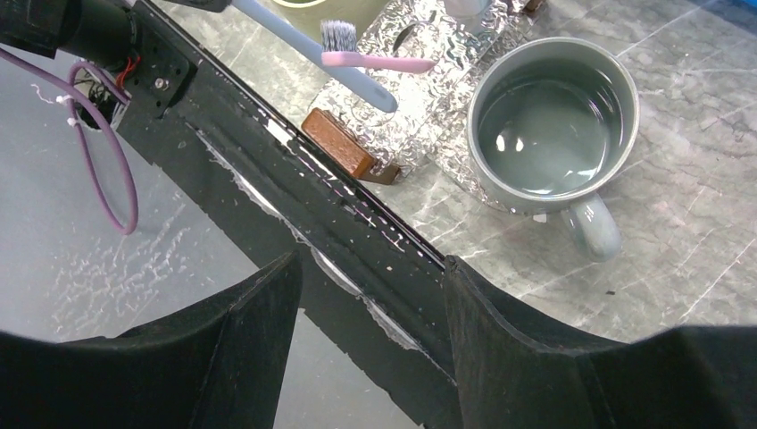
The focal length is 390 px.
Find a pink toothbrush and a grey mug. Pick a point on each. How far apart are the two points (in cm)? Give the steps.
Pink toothbrush: pixel (340, 55), depth: about 14.9 cm
Grey mug: pixel (579, 205), depth: about 21.6 cm
Gap across the image: about 13.8 cm
Depth gap = 21.6 - 14.9 = 6.7 cm
Distance = sqrt(gap across the image^2 + depth gap^2) = sqrt(13.8^2 + 6.7^2) = 15.3 cm
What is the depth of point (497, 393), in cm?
7.5
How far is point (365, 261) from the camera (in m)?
0.340
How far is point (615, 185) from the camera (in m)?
0.282
